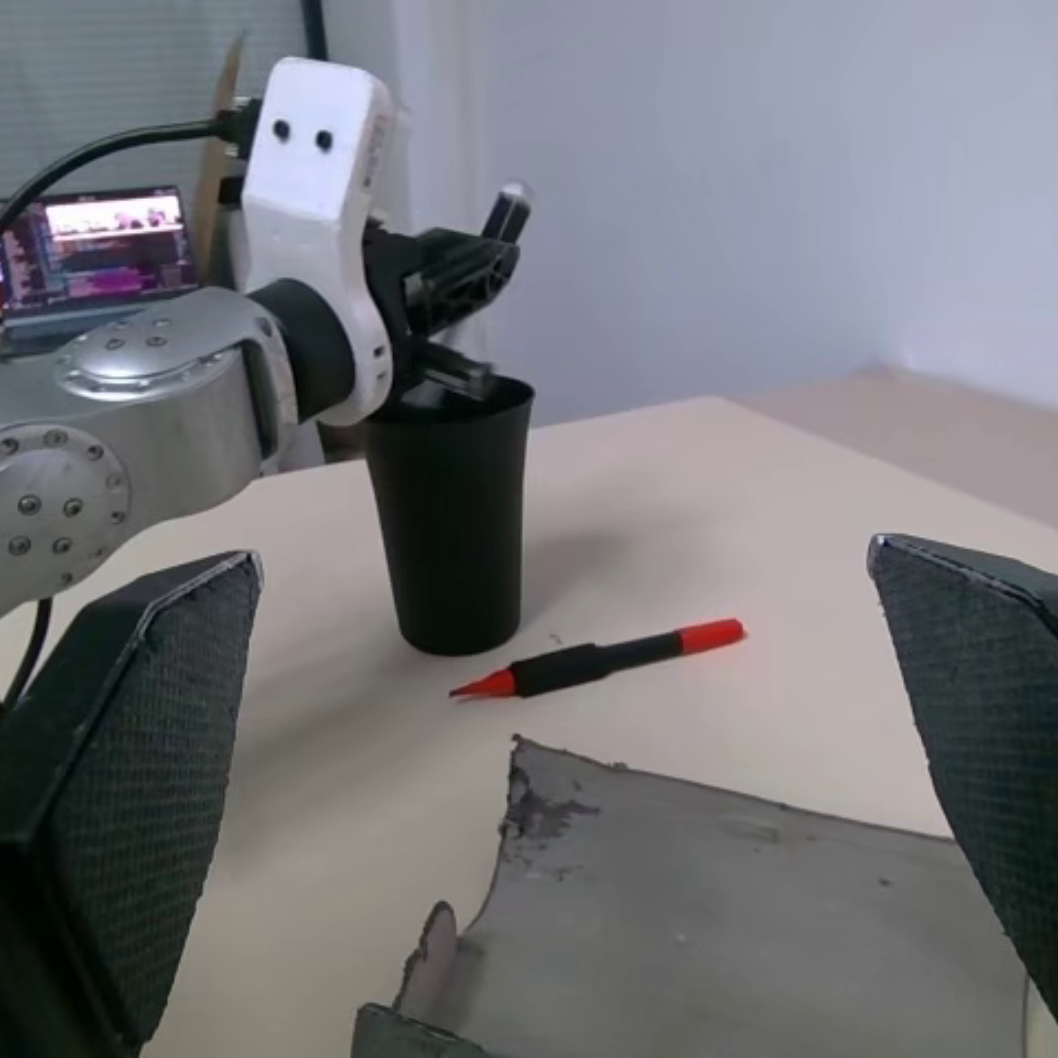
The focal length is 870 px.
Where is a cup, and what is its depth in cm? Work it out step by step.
Location: (461, 556)
Endpoints: (377, 511), (520, 519)
Size in the image = √((520 - 377)² + (519 - 511)²) = 143 px
Real size ≈ 6.7 cm
Depth = focal length × real size / size in the image = 870 × 6.7 / 143 = 40.8 cm
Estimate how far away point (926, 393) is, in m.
0.71
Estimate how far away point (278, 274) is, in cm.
29.4
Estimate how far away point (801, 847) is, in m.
0.25
